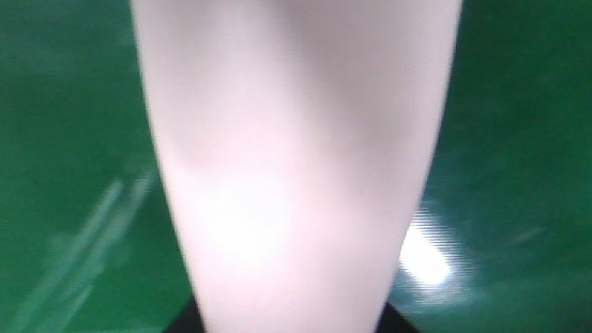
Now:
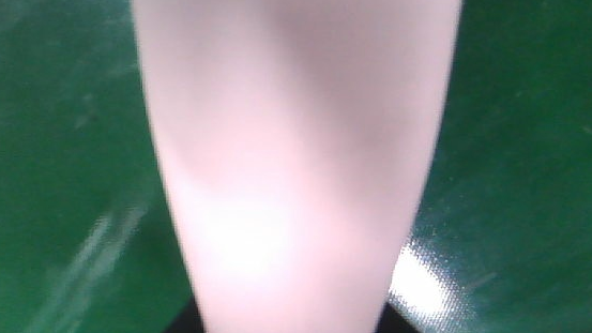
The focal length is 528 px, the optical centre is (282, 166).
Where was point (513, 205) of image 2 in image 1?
[565, 159]
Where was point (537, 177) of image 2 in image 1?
out of view
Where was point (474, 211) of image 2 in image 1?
[526, 165]
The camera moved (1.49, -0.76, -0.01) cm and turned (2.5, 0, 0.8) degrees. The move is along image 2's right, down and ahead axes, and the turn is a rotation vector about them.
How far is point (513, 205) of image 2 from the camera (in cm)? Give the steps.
In image 1: (565, 159)
Lens distortion: small
Corrected for the turn = (565, 159) rotated by (-2.5, 0, -0.8) degrees = (565, 178)
Shift in x = 565 - 513 = 52 px
Pixels from centre = 565 - 282 = 283 px
Depth = (focal length * move right - pixels from centre * move ahead) / shift = (528 * 1.49 - 283 * (-0.01)) / 52 = (786.72 - (-2.83)) / 52 = 789.55 / 52 = 15.2 cm
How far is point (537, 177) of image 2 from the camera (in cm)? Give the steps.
In image 1: out of view, so can't triangulate
Estimated depth: about 15.2 cm
